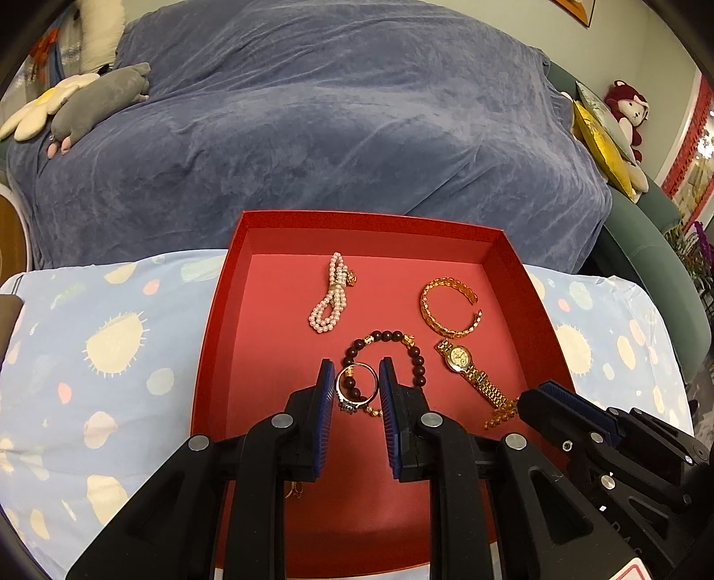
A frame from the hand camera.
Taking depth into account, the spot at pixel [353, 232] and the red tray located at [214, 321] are fourteen centimetres apart.
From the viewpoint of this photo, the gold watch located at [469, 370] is twenty centimetres away.
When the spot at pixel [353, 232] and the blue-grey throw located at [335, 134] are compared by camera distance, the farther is the blue-grey throw located at [335, 134].
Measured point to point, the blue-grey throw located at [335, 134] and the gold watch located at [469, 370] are fifty-five centimetres apart.
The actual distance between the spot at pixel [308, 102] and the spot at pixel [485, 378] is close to sixty-seven centimetres.
